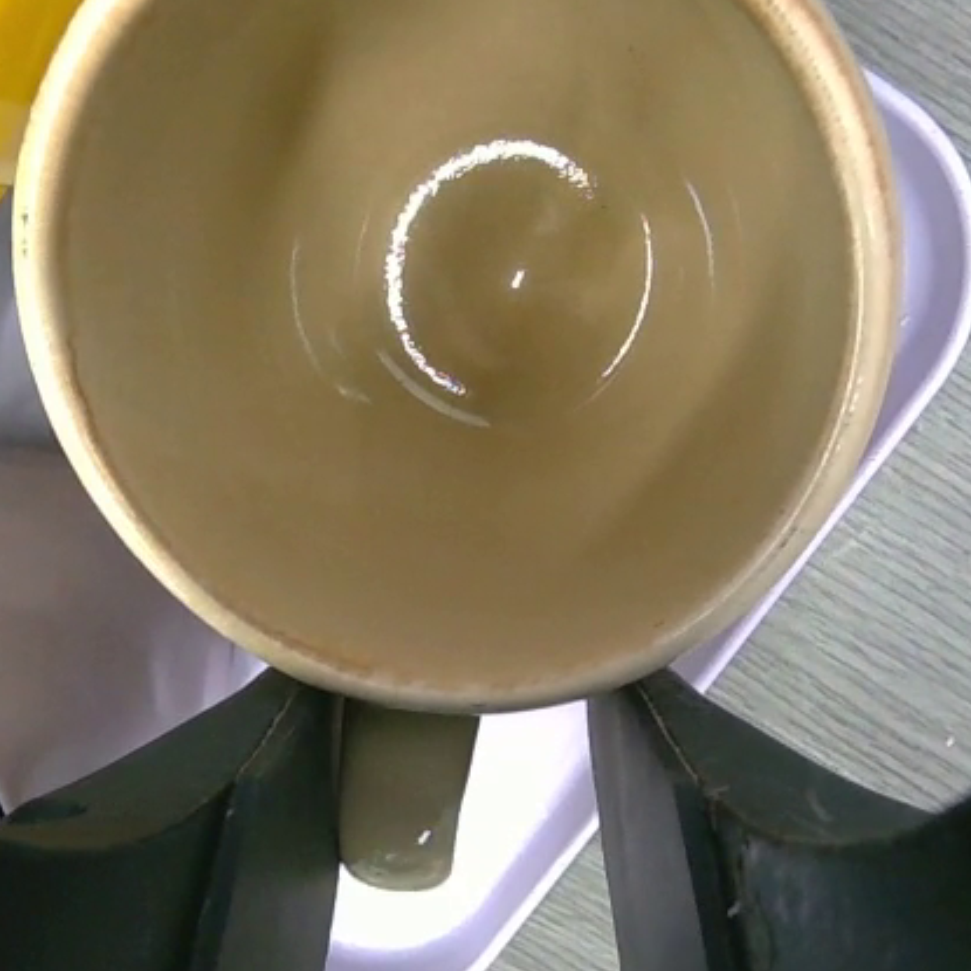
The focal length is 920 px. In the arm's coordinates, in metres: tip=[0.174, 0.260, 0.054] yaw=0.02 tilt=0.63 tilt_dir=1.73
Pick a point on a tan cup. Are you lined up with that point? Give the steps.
Tan cup: at (452, 312)
Where the gripper would land if it went straight down: (472, 642)
Offset right in the image: about -0.001 m
Offset up in the image: about 0.052 m
Image right, in the arm's axes = (cos(yaw), sin(yaw)) = (cos(0.02), sin(0.02)) = (1.000, 0.020)
Image up, in the arm's axes = (-sin(yaw), cos(yaw)) = (-0.020, 1.000)
Move = offset right * image right + offset up * image up = -0.001 * (1.000, 0.020) + 0.052 * (-0.020, 1.000) = (-0.002, 0.052) m
New position = tip + move = (0.174, 0.260) + (-0.002, 0.052) = (0.172, 0.312) m
Distance to move = sqrt((-0.002)^2 + 0.052^2) = 0.052 m
Lined up (within 0.02 m)? 0.052 >= 0.02, so no
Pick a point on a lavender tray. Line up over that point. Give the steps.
Lavender tray: at (920, 218)
Where the gripper would land if it went straight down: (472, 642)
Offset right in the image: about 0.074 m
Offset up in the image: about 0.068 m
Image right, in the arm's axes = (cos(yaw), sin(yaw)) = (cos(0.02), sin(0.02)) = (1.000, 0.020)
Image up, in the arm's axes = (-sin(yaw), cos(yaw)) = (-0.020, 1.000)
Move = offset right * image right + offset up * image up = 0.074 * (1.000, 0.020) + 0.068 * (-0.020, 1.000) = (0.073, 0.069) m
New position = tip + move = (0.174, 0.260) + (0.073, 0.069) = (0.247, 0.329) m
Distance to move = sqrt(0.073^2 + 0.069^2) = 0.100 m
Lined up before the move (within 0.02 m)? 0.100 >= 0.02, so no
